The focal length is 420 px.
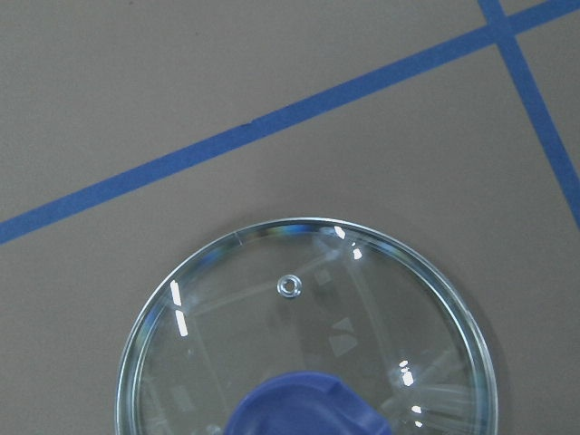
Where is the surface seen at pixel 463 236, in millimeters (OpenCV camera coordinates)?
(84, 9, 205)

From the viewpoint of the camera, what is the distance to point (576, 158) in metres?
0.206

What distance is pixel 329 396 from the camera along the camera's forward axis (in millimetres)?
171

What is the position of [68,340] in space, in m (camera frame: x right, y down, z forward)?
(-0.108, 0.059, 0.204)

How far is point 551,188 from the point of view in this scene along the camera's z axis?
20.5cm

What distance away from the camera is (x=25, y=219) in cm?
20.6

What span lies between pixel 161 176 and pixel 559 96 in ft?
0.656

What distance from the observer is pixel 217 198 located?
206 millimetres

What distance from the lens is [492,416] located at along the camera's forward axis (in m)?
0.199

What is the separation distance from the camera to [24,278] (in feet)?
0.674

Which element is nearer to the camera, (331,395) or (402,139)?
(331,395)

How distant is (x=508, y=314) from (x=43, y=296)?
8.91 inches

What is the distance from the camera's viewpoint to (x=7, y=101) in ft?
0.683

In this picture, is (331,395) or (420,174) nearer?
(331,395)

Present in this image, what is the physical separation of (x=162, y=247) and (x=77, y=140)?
0.223ft

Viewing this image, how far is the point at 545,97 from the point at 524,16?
0.137ft

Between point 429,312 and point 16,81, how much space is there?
23.3 cm

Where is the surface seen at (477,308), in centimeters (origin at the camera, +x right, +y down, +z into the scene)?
(9.1, 4.3, 20.3)

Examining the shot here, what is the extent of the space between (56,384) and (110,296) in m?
0.050

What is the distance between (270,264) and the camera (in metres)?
0.205
